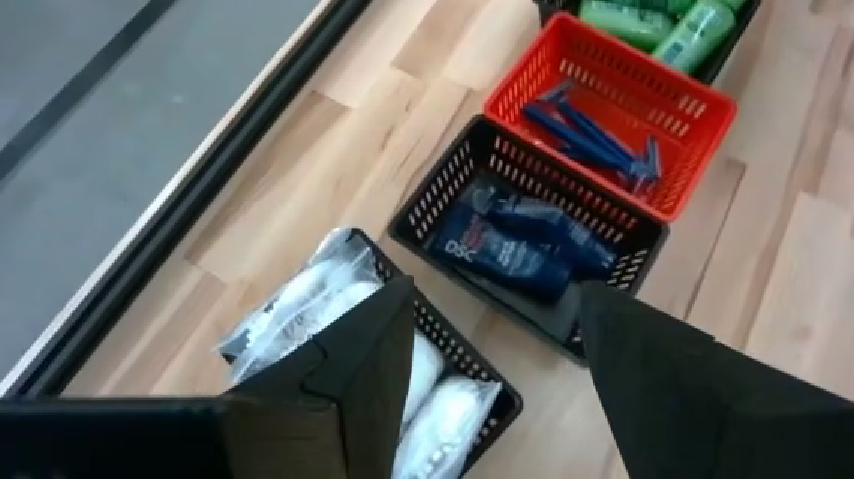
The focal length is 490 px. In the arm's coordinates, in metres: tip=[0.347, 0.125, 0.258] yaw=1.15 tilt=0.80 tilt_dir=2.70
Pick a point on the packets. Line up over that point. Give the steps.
Packets: pixel (325, 300)
Spot straight below the gripper: (468, 389)
Gap right in the picture: about -0.084 m
Gap up in the picture: about 0.049 m
Picture right, in the arm's axes = (cos(yaw), sin(yaw)) = (cos(1.15), sin(1.15)) = (0.408, 0.913)
Picture up, in the arm's axes = (-sin(yaw), cos(yaw)) = (-0.913, 0.408)
Move = gap right * picture right + gap up * picture up = -0.084 * (0.408, 0.913) + 0.049 * (-0.913, 0.408) = (-0.079, -0.057) m
New position = tip + move = (0.347, 0.125) + (-0.079, -0.057) = (0.268, 0.068) m
Length of the move = sqrt((-0.079)^2 + (-0.057)^2) = 0.097 m
Lined up already (within 0.02 m)? 0.097 >= 0.02, so no
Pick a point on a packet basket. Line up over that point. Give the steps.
Packet basket: pixel (495, 374)
Spot straight below the gripper: (468, 389)
Gap right in the picture: about 0.017 m
Gap up in the picture: about 0.009 m
Picture right, in the arm's axes = (cos(yaw), sin(yaw)) = (cos(1.15), sin(1.15)) = (0.408, 0.913)
Picture up, in the arm's axes = (-sin(yaw), cos(yaw)) = (-0.913, 0.408)
Move = gap right * picture right + gap up * picture up = 0.017 * (0.408, 0.913) + 0.009 * (-0.913, 0.408) = (-0.001, 0.019) m
New position = tip + move = (0.347, 0.125) + (-0.001, 0.019) = (0.346, 0.144) m
Length of the move = sqrt((-0.001)^2 + 0.019^2) = 0.019 m
Lined up already (within 0.02 m)? 0.019 < 0.02, so yes
